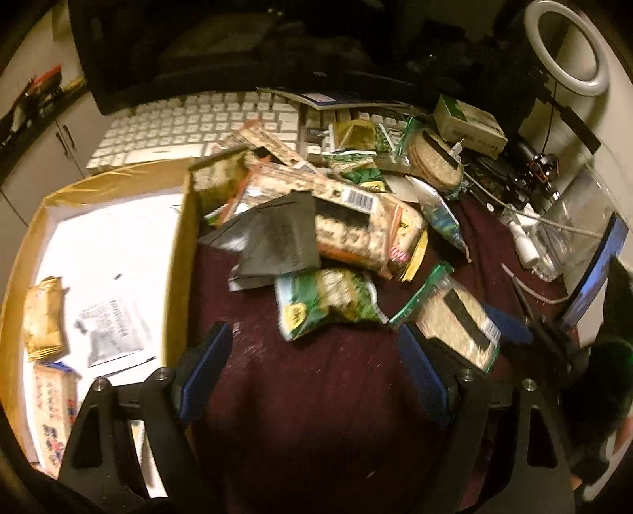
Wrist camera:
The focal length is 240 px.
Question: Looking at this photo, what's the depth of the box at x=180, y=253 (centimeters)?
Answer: 14.4 centimeters

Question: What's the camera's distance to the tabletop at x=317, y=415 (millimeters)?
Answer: 134 millimeters

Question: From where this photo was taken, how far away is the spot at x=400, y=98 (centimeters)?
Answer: 27.8 centimeters

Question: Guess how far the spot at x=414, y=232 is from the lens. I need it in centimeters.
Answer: 19.0 centimeters

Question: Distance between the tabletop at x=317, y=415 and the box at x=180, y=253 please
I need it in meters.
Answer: 0.137 meters

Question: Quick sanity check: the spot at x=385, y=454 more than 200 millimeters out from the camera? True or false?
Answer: False

